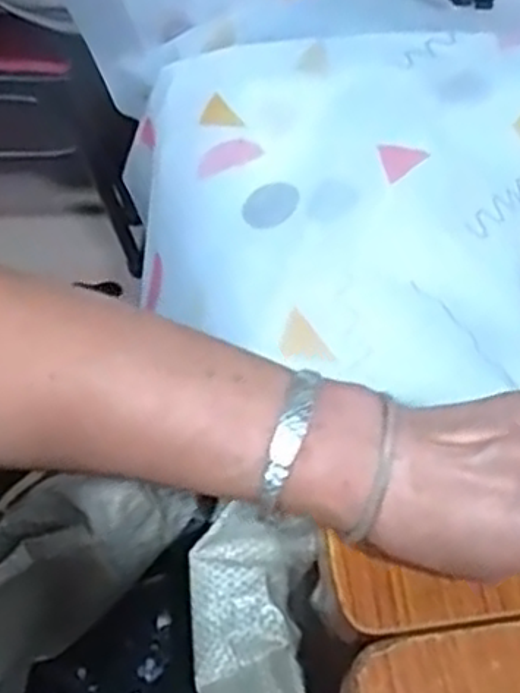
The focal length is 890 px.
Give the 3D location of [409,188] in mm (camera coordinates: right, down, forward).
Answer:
(76, -81, 448)

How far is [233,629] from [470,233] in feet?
0.80

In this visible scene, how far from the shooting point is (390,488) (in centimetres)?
33.4

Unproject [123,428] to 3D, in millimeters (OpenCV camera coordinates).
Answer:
(-49, 30, 324)

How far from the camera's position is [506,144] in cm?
48.1

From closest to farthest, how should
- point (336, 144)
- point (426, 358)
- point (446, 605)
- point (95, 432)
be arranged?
point (95, 432)
point (446, 605)
point (426, 358)
point (336, 144)

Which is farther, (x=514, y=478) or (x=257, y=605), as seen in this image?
(x=257, y=605)

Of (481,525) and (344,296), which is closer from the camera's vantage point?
(481,525)

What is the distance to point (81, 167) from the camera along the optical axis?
46.01 inches

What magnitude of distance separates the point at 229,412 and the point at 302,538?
0.21 metres

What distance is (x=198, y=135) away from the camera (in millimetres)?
518

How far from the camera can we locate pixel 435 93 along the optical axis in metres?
0.48

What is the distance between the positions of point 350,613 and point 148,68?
36.7cm

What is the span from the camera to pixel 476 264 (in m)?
0.44

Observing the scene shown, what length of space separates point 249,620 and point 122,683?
17.0 cm

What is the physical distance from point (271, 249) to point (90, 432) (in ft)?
0.57

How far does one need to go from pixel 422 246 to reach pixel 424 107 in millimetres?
86

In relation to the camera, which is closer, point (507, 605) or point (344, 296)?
point (507, 605)

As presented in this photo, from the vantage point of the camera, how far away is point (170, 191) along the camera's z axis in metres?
0.52

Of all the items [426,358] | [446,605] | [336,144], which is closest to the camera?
[446,605]

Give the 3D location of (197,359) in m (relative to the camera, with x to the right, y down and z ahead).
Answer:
(-0.024, 0.005, 0.340)

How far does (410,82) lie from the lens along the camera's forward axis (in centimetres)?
48.5

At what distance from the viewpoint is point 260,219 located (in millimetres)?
474
